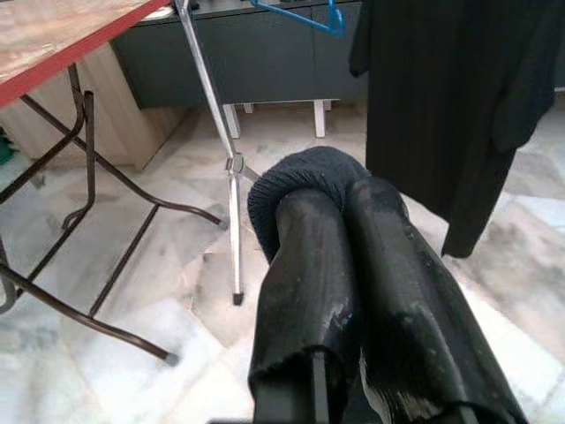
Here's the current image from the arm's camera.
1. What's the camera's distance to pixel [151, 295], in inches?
Roughly 39.1 in from the viewpoint.
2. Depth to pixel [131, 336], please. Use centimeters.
I'd estimate 79.8 cm.
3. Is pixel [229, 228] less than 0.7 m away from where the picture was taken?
No.
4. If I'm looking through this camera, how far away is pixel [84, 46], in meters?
It's roughly 0.471 m from the lens.
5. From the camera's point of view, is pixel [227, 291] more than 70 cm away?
Yes.
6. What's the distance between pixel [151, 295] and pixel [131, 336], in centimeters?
~20.3 cm
